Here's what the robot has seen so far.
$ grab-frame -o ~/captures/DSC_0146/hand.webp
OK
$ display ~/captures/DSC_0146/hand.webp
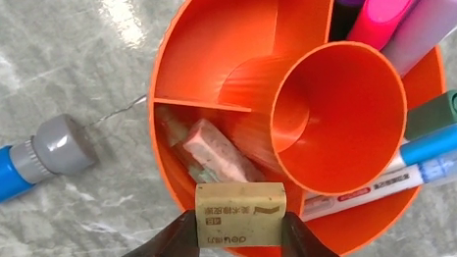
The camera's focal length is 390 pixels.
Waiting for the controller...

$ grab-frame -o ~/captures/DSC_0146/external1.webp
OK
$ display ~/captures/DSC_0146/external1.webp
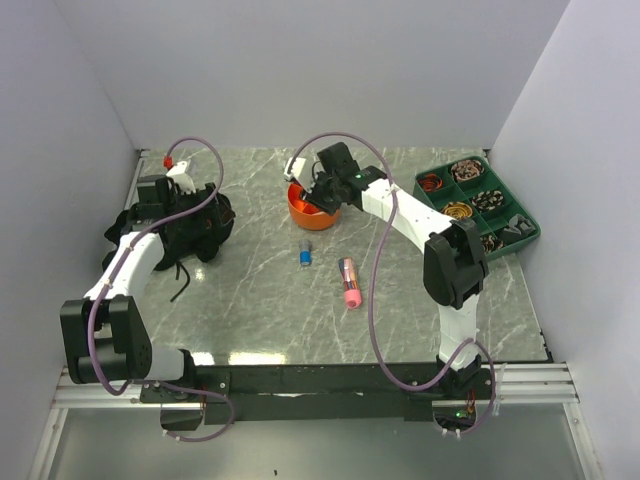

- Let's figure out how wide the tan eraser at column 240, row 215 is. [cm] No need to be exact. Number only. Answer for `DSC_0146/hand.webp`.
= 3
